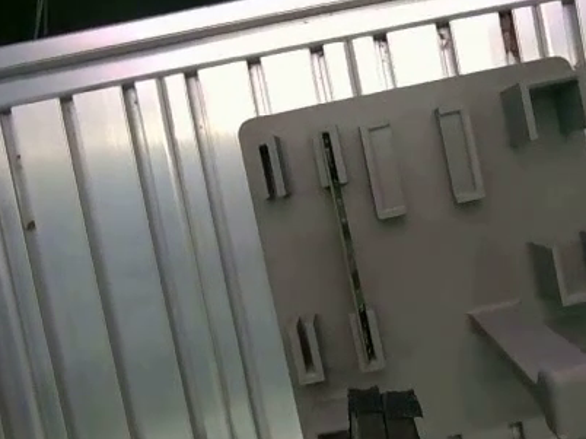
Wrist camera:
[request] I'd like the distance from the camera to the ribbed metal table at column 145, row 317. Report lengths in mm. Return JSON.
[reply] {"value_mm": 376}
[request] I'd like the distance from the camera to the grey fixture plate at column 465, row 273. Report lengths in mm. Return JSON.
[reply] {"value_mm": 346}
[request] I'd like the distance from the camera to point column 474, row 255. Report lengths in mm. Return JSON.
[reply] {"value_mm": 345}
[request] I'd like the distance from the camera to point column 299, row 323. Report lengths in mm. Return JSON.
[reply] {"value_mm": 347}
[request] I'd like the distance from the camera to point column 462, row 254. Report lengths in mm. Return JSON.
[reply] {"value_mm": 345}
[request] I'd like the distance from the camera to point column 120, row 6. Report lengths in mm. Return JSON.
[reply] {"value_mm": 1196}
